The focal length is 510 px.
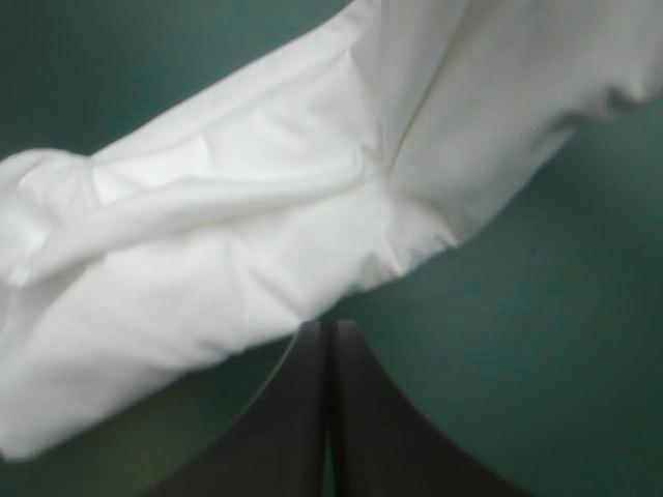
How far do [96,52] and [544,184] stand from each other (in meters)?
0.258

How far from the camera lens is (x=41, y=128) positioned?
287 millimetres

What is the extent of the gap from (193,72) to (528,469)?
27.8 cm

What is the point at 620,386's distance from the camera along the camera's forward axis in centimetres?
27.1

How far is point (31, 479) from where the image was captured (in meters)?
0.276

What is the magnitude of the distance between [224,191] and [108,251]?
0.068 m

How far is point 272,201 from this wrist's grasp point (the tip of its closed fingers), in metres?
0.160

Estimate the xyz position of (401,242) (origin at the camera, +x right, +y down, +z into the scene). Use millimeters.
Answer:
(40, 11, 273)

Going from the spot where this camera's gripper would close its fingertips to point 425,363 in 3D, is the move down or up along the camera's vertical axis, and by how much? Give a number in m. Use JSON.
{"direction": "down", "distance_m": 0.044}

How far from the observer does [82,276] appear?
0.268 metres

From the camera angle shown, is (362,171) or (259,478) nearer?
(259,478)

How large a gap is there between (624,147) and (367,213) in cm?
14.3

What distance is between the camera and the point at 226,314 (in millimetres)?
267

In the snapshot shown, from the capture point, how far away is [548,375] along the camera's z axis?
27.2 cm

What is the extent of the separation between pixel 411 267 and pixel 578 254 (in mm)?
89

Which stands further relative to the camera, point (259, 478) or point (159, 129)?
point (159, 129)

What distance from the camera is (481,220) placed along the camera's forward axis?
0.274 m

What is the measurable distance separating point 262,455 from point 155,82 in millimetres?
260

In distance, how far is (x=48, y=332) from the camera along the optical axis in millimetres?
260

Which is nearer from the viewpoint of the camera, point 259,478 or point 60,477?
point 259,478

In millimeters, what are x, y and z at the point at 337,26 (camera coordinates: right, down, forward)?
(6, -110, 287)

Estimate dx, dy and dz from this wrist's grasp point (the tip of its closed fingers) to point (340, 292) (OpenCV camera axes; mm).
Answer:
(5, 6, 154)

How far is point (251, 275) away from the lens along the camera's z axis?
0.888 feet

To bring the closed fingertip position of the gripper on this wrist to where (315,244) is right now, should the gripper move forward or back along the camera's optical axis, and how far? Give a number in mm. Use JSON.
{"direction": "forward", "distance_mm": 152}

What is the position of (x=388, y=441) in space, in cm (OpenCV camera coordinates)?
(0.8, 3.0, 7.1)
